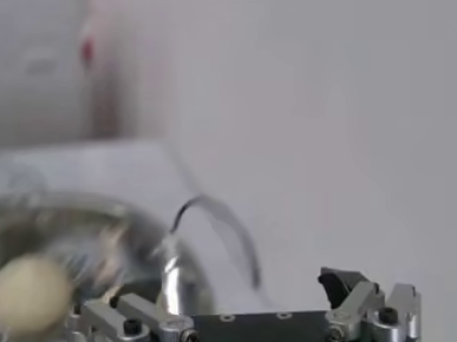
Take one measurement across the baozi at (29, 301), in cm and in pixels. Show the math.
Real span ≈ 7.7 cm
Edge pixels: (12, 261), (42, 330)
Span in pixels = √((42 − 12)² + (330 − 261)²) = 75 px
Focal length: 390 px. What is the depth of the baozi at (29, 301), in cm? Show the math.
Depth = focal length × real span / span in pixels = 390 × 7.7 / 75 = 40.0 cm
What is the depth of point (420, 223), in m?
0.344
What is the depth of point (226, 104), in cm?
61.9
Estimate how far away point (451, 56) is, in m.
0.299
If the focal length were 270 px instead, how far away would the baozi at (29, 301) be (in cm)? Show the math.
Depth = focal length × real span / span in pixels = 270 × 7.7 / 75 = 27.7 cm
